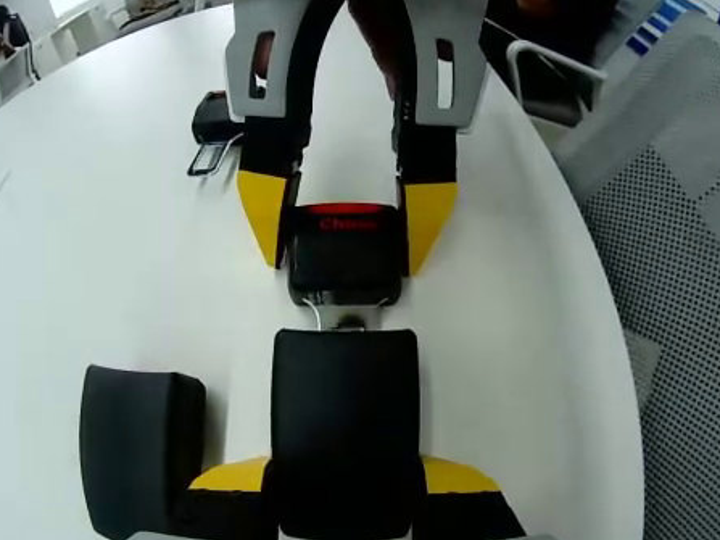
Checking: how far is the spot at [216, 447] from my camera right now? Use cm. 11.5 centimeters
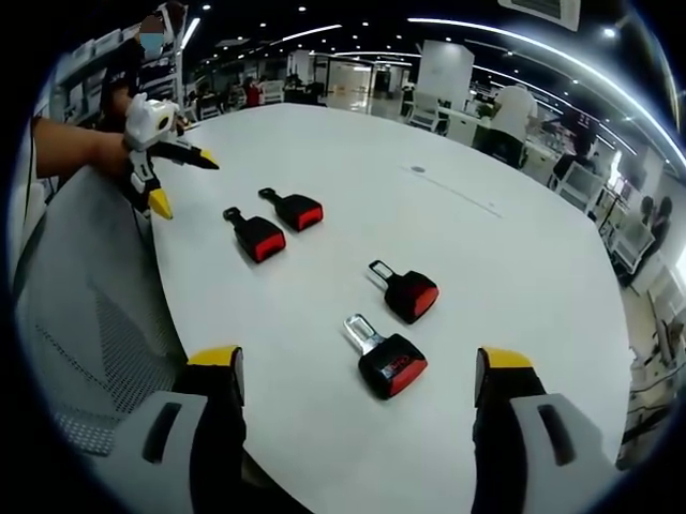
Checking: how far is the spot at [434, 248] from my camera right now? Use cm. 35.3 centimeters
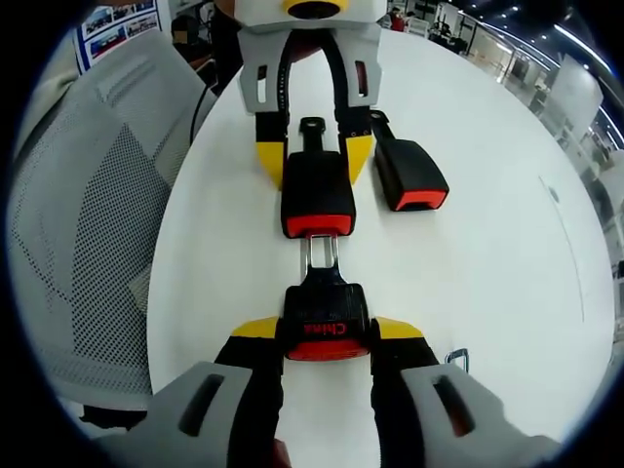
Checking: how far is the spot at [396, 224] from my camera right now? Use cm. 16.5 centimeters
